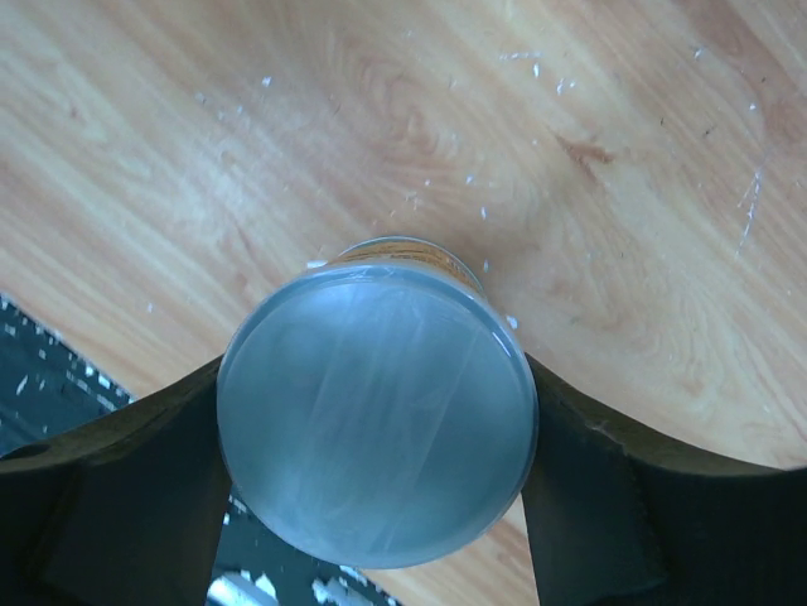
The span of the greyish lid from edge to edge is 2.7 inches.
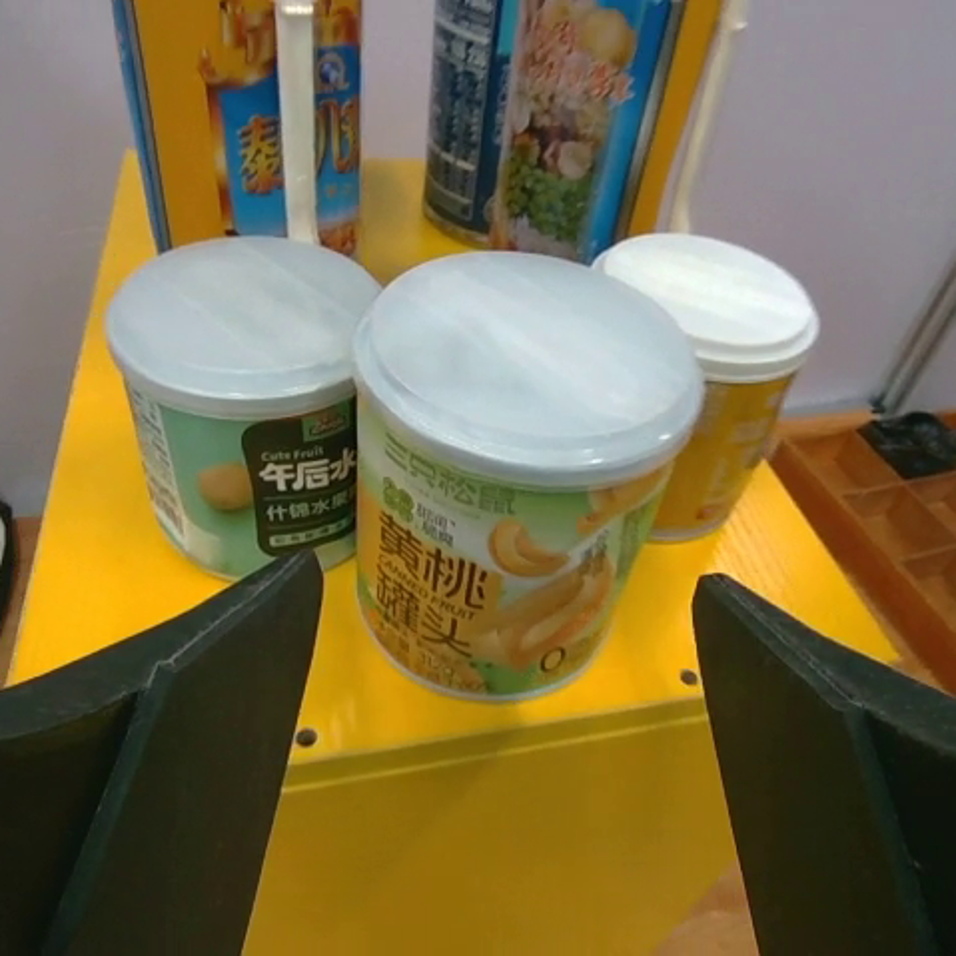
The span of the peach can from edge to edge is 2.6 inches.
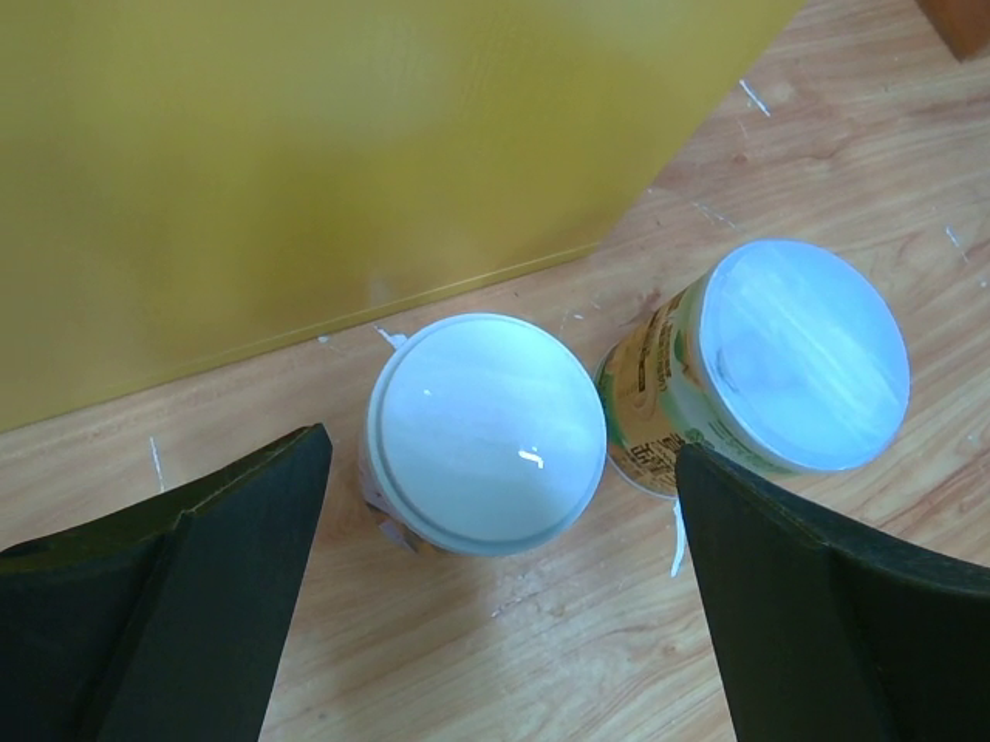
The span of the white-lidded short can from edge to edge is 2.5 inches.
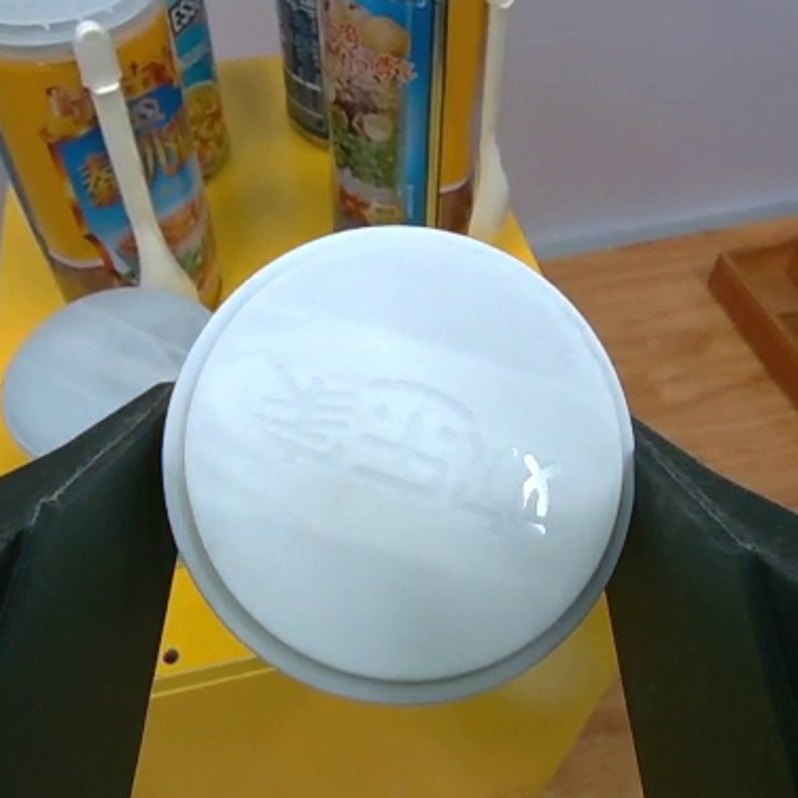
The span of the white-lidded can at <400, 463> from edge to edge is 2.5 inches.
